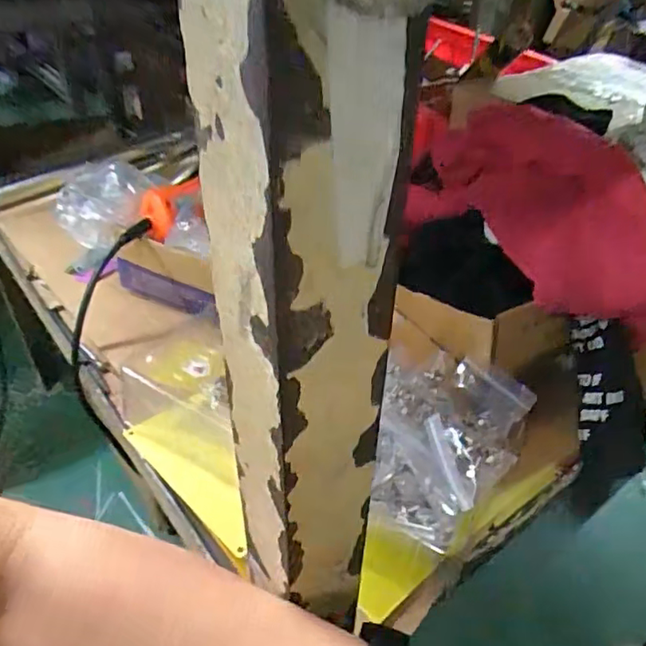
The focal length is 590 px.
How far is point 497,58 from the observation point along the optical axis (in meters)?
0.577

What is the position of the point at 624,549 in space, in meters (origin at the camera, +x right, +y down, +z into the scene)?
(0.416, 0.311, 0.784)

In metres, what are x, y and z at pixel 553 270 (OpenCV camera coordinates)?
(0.172, -0.039, 0.434)

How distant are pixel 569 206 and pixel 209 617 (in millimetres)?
377

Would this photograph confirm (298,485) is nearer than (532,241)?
Yes

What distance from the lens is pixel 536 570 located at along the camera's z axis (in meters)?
0.824

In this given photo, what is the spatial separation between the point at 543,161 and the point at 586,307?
117mm

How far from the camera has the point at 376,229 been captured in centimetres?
14.4

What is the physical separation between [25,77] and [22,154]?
108.6 centimetres

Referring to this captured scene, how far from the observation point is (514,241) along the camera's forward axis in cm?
44.7

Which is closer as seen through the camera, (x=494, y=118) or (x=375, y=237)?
(x=375, y=237)

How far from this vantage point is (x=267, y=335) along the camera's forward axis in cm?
15.7

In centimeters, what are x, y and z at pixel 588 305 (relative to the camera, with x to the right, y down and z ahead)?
(19.9, -1.3, 43.4)

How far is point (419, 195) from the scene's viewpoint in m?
0.515

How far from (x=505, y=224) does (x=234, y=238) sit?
13.66 inches

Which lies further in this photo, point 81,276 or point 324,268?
point 81,276

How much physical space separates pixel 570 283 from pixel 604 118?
172mm

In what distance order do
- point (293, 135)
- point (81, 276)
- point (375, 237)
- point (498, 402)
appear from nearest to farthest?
1. point (293, 135)
2. point (375, 237)
3. point (498, 402)
4. point (81, 276)

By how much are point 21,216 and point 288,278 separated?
2.320 ft

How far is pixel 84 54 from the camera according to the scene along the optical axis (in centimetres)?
139.0

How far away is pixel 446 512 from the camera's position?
36.5 cm

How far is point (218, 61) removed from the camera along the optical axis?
0.402 feet

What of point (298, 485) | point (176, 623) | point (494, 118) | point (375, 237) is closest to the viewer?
point (375, 237)
